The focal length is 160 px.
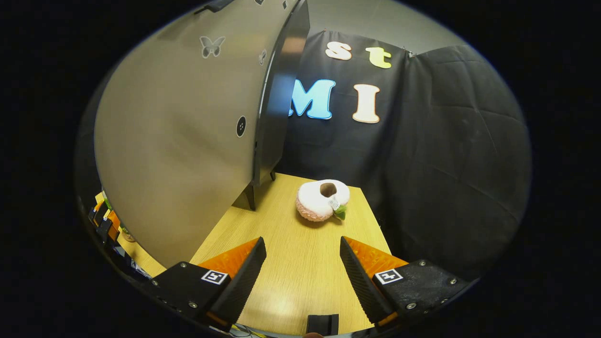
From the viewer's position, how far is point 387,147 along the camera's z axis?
81.1 cm

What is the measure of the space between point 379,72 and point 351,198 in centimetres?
93.0

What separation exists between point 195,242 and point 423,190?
84.4 centimetres

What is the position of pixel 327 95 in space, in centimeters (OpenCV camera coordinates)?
(14.7, -46.7, 75.4)

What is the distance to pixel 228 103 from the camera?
0.197 metres

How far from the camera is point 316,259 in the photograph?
1.008 ft

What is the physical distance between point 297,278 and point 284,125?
564 mm

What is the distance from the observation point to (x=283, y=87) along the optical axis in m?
0.411

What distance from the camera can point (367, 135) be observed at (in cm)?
79.0

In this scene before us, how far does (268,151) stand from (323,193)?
217mm

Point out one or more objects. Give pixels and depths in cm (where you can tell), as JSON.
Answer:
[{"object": "pink plush ring", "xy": [322, 199]}, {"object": "table", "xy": [292, 283], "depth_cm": 23.2}]

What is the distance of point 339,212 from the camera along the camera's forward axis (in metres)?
0.433

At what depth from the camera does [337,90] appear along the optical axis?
755 millimetres

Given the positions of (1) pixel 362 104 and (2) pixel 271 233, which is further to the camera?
(1) pixel 362 104

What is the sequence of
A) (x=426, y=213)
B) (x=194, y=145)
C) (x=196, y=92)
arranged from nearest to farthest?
(x=196, y=92), (x=194, y=145), (x=426, y=213)

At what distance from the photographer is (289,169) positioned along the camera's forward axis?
2.809ft

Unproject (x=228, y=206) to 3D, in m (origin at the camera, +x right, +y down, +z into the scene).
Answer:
(-0.147, 0.086, 0.280)

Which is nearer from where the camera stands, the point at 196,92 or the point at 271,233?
the point at 196,92
